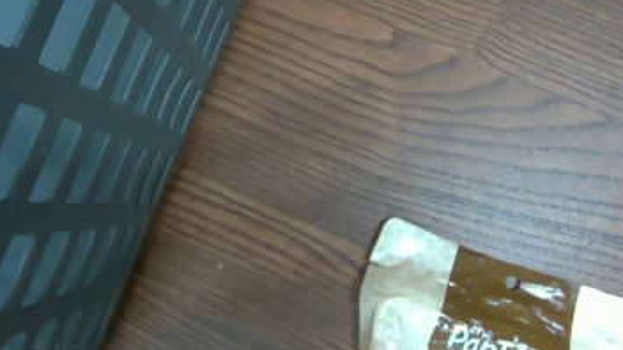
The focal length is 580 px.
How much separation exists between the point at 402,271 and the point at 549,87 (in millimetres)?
135

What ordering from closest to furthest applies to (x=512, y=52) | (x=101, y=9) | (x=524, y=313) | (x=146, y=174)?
(x=101, y=9), (x=146, y=174), (x=524, y=313), (x=512, y=52)

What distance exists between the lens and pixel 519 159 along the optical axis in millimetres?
322

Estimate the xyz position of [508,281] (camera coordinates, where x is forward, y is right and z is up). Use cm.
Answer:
(31.1, 10.9, -5.9)

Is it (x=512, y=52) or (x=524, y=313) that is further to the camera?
(x=512, y=52)

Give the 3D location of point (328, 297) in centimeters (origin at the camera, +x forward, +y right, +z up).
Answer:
(32.4, 1.0, -6.9)

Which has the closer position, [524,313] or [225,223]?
[524,313]

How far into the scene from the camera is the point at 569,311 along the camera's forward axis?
0.30 metres

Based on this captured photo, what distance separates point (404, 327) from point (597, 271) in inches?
4.52

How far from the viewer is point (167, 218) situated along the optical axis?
0.34 m

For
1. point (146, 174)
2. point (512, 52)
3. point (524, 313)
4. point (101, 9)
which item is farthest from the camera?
point (512, 52)

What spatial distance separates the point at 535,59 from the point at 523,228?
9.8 cm

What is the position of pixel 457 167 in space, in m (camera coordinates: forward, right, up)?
(0.324, 0.083, 0.004)

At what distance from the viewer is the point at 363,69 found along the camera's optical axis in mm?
334

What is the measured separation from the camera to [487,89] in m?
0.33

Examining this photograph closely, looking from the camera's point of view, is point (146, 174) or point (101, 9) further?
point (146, 174)

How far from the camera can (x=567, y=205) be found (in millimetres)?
317

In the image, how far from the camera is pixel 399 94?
1.086 feet

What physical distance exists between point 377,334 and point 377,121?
0.391 feet

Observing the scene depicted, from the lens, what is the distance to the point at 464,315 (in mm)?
300

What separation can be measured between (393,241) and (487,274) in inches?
2.16

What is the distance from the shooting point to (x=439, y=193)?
324 mm

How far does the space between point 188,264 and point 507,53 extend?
0.22 metres
